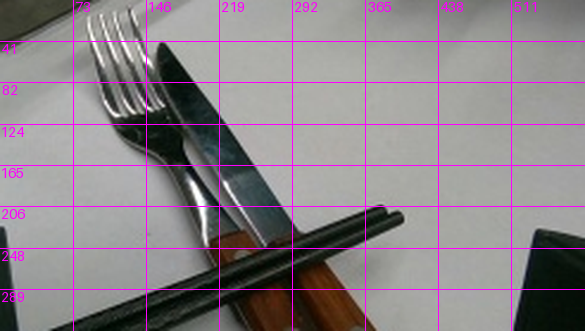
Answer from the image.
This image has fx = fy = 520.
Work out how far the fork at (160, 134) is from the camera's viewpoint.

18.0 cm or so.

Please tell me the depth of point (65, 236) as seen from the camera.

14.6 cm, roughly.

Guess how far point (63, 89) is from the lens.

About 19.0 cm.

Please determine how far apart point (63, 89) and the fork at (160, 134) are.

Just about 4.6 cm.

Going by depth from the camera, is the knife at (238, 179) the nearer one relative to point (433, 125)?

yes

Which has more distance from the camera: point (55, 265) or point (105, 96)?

Point (105, 96) is the farther one.

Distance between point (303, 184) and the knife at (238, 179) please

Straight line: 2.6 cm.

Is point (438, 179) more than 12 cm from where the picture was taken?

yes

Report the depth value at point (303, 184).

It's about 18.7 cm away.

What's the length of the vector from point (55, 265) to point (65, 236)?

About 1.0 cm, straight-line.

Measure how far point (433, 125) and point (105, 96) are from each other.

roughly 13.6 cm

